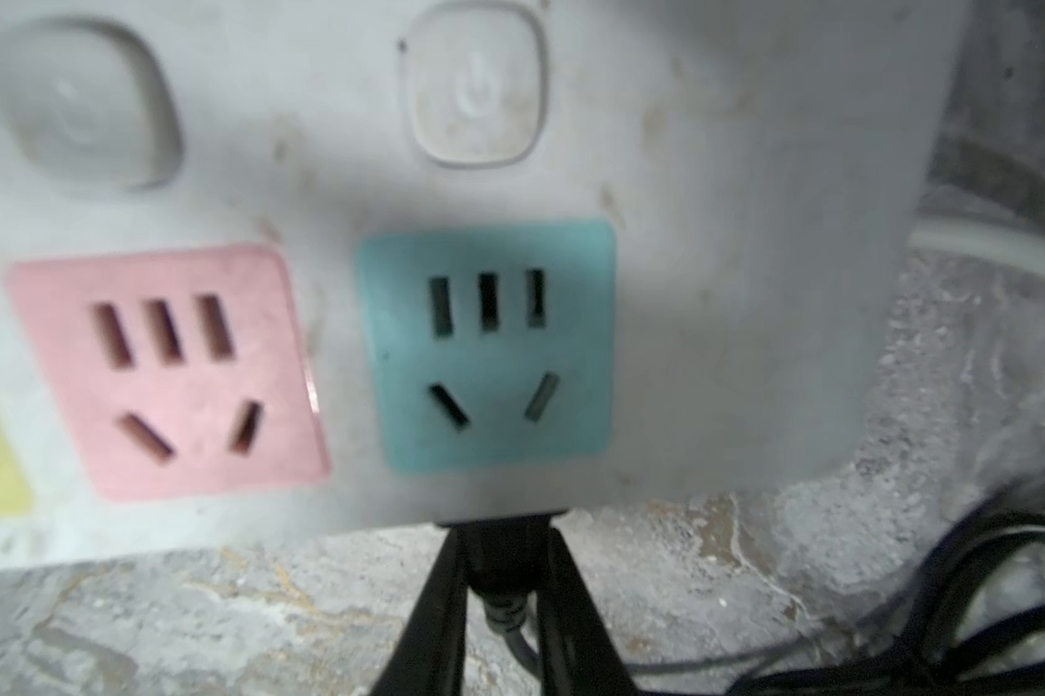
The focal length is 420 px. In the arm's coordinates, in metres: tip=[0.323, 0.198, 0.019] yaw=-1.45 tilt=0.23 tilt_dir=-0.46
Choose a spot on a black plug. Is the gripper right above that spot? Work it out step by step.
Black plug: at (501, 563)
Going straight down, the gripper lands at: (509, 554)
Offset right in the picture ~ -0.003 m
Offset up in the picture ~ 0.012 m, ignoring height (the point only appears below the landing spot because of the viewpoint)
Picture right, in the arm's axes = (cos(yaw), sin(yaw)) = (cos(-1.45), sin(-1.45)) = (0.121, -0.993)
Picture up, in the arm's axes = (-sin(yaw), cos(yaw)) = (0.993, 0.121)
Move = offset right * picture right + offset up * picture up = -0.003 * (0.121, -0.993) + 0.012 * (0.993, 0.121) = (0.012, 0.004) m
Goal = tip + move = (0.323, 0.198) + (0.012, 0.004) = (0.335, 0.202) m
Distance to move = sqrt(0.012**2 + 0.004**2) = 0.013 m
Lined up (within 0.02 m)? 0.013 < 0.02, so yes
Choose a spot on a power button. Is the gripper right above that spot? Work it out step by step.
Power button: at (471, 80)
Going straight down, the gripper lands at: (509, 554)
Offset right in the picture ~ -0.008 m
Offset up in the picture ~ 0.088 m
Picture right, in the arm's axes = (cos(yaw), sin(yaw)) = (cos(-1.45), sin(-1.45)) = (0.121, -0.993)
Picture up, in the arm's axes = (-sin(yaw), cos(yaw)) = (0.993, 0.121)
Move = offset right * picture right + offset up * picture up = -0.008 * (0.121, -0.993) + 0.088 * (0.993, 0.121) = (0.086, 0.019) m
Goal = tip + move = (0.323, 0.198) + (0.086, 0.019) = (0.409, 0.217) m
Distance to move = sqrt(0.086**2 + 0.019**2) = 0.088 m
Lined up (within 0.02 m)? 0.088 >= 0.02, so no
